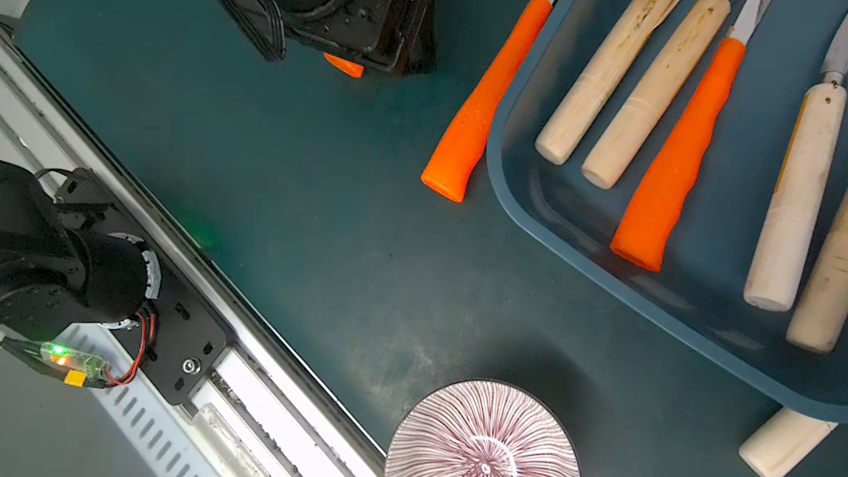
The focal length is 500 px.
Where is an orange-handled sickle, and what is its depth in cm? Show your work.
Location: (655, 209)
Endpoints: (633, 262), (722, 41)
Size in pixels = sqrt((722 - 633)^2 + (262 - 41)^2) = 238 px
True size ≈ 14.5 cm
Distance from the camera = focal length * true size / size in pixels = 500 * 14.5 / 238 = 30.5 cm
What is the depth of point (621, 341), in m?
0.329
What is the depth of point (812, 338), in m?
0.287
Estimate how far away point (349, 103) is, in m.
0.380
